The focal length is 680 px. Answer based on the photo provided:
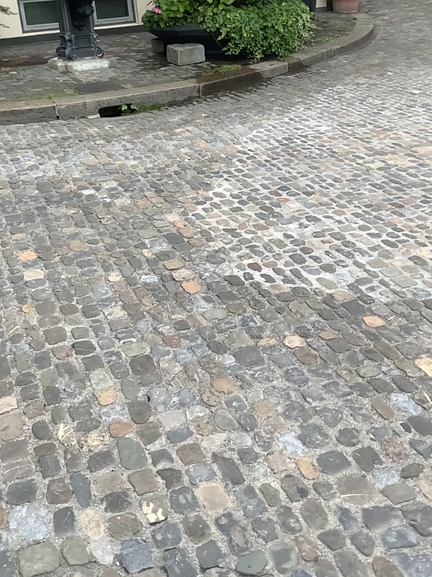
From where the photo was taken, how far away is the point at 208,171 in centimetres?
480

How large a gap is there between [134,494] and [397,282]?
1.70 meters

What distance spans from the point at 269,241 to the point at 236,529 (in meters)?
1.98

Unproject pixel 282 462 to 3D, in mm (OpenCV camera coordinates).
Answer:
(209, 547, 2188)

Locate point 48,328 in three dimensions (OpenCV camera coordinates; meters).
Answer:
(-0.72, 0.17, 2.97)

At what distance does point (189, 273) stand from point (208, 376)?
0.88 m

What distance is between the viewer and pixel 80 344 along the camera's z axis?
285cm

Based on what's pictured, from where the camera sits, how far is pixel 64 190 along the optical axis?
15.0 ft

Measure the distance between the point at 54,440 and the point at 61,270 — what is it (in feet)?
4.33

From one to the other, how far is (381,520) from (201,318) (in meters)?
1.28

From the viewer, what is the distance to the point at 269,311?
3030 mm

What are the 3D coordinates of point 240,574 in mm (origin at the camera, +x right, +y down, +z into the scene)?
(65, 742, 1832)

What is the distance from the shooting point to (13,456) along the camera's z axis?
2246 mm

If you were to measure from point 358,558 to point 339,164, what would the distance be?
3.38 m

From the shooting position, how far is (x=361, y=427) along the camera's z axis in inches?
91.4

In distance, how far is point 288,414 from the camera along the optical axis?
240 cm

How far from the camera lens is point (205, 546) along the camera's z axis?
1916 millimetres

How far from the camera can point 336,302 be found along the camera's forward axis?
3.08 meters
